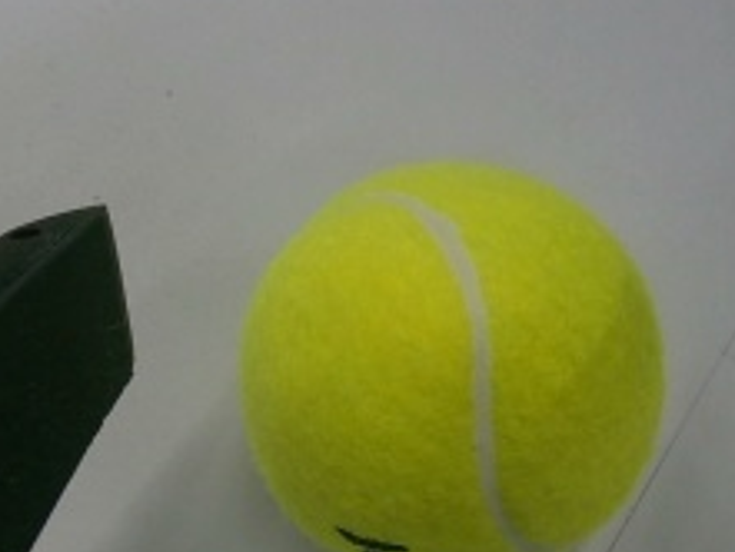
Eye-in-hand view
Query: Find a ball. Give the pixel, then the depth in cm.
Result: (453, 370), 8cm
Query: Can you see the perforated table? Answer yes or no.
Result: No.
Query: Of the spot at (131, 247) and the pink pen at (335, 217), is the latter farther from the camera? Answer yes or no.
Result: Not in view.
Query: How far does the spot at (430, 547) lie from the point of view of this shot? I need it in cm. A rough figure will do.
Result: Approximately 9cm.
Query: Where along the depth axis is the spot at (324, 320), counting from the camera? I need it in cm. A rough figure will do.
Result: Approximately 9cm.
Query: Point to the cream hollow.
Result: Can't see any cream hollow.
